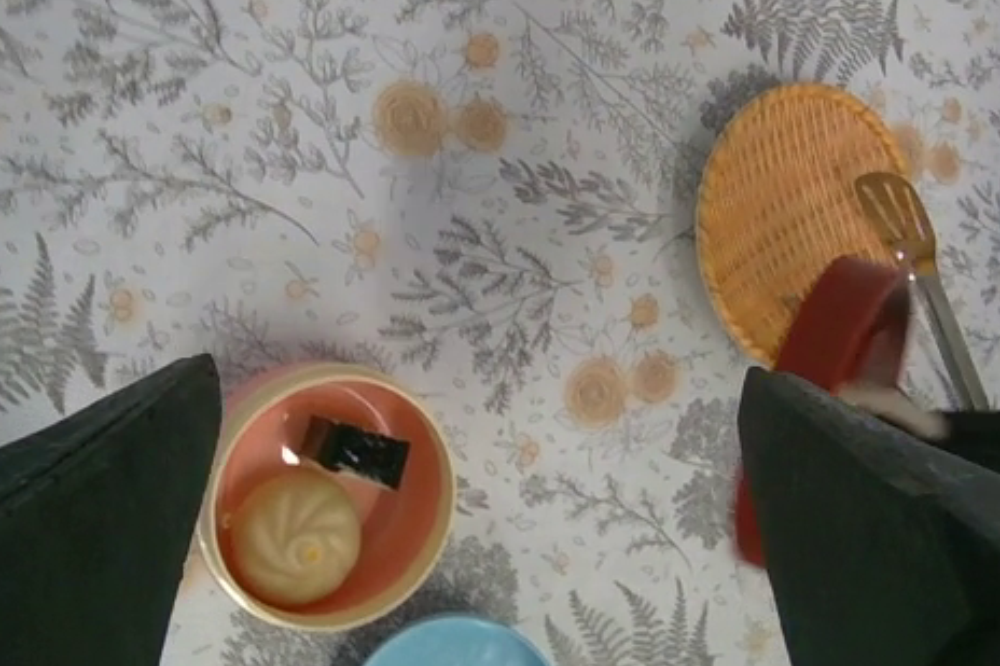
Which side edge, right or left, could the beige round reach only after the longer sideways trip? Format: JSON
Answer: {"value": "right"}
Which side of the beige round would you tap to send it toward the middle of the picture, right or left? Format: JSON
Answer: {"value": "left"}
